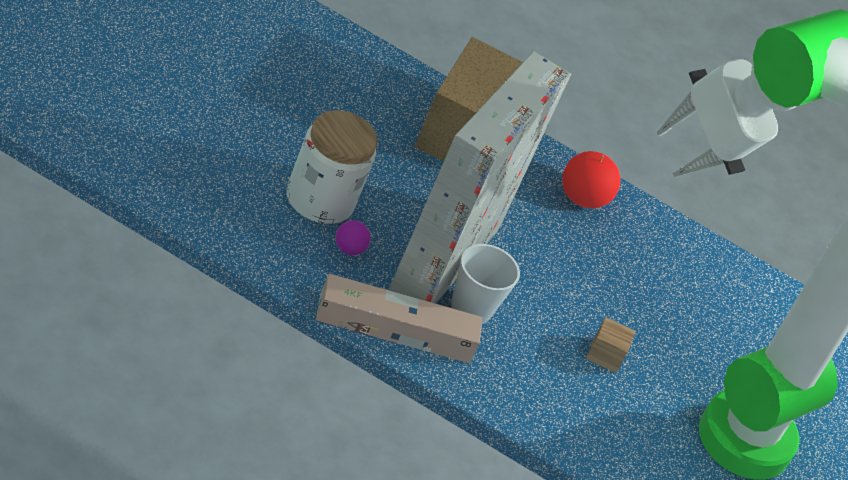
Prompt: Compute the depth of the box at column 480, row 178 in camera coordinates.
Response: 2.78 meters

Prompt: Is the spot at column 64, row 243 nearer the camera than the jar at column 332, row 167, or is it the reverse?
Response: the jar at column 332, row 167

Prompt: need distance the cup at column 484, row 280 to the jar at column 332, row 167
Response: 0.23 meters

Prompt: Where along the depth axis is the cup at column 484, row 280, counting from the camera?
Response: 2.98 meters

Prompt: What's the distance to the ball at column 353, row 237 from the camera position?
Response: 2.95 meters

